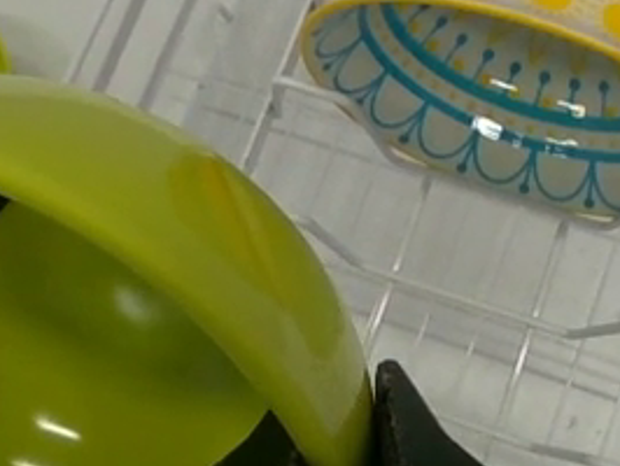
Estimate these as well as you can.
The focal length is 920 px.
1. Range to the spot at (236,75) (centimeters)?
Approximately 55.7 cm
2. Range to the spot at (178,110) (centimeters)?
Approximately 55.7 cm
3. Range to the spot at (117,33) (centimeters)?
Approximately 56.4 cm
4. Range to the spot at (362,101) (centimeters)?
Approximately 27.6 cm
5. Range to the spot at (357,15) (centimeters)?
Approximately 24.7 cm
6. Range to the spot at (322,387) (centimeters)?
Approximately 10.9 cm
